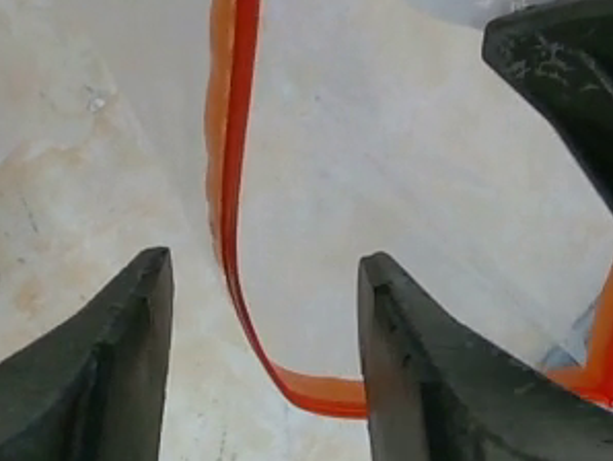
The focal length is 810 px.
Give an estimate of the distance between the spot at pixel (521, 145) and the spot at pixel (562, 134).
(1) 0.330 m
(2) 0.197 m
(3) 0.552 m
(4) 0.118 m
1

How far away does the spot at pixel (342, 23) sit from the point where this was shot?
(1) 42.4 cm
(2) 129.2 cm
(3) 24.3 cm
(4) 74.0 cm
1

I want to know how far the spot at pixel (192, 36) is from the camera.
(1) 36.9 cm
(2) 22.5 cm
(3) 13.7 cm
1

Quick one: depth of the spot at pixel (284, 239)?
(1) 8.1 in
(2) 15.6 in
2

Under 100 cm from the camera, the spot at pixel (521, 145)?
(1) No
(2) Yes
2

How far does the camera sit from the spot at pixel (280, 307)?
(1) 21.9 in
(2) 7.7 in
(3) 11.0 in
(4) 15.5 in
4

